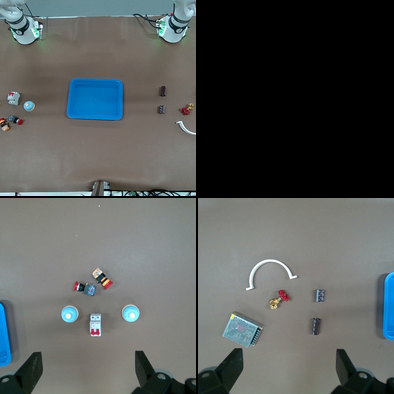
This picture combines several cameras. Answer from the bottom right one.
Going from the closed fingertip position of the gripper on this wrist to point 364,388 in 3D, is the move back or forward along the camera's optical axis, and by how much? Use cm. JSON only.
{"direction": "back", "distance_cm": 7.3}

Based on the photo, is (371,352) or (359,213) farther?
(371,352)

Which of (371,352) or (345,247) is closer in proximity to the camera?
(345,247)

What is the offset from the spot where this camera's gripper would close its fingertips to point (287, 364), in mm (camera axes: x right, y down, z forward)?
(-28, 222, 498)

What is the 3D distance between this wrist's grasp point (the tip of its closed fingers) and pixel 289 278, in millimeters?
475

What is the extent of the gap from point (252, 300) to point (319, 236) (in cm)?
35.4

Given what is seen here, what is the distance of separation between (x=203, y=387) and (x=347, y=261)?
1.973 feet

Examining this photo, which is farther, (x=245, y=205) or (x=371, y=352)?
(x=371, y=352)

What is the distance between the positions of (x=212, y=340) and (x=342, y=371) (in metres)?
0.671

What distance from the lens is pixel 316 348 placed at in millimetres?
649

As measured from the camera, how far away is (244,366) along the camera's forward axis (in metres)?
0.669

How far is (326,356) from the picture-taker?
652mm

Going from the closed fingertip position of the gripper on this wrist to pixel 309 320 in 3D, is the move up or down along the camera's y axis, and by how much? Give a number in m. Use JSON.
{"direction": "down", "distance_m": 0.034}

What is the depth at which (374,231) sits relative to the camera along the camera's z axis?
0.590 metres

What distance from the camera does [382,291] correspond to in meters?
0.614

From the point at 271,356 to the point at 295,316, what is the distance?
0.203 metres

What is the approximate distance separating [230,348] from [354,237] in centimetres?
66.8

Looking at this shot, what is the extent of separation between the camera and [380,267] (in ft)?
1.982

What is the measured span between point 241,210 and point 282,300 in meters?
0.370

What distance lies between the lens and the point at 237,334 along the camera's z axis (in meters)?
0.622

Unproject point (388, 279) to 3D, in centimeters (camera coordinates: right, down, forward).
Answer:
(34.1, -6.1, 57.5)

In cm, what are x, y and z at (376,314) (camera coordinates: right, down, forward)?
(32.2, 7.5, 62.5)

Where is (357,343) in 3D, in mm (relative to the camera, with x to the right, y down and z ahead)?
(253, 194, 641)

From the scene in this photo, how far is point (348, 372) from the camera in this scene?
11.3cm

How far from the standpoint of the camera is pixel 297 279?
0.619 meters
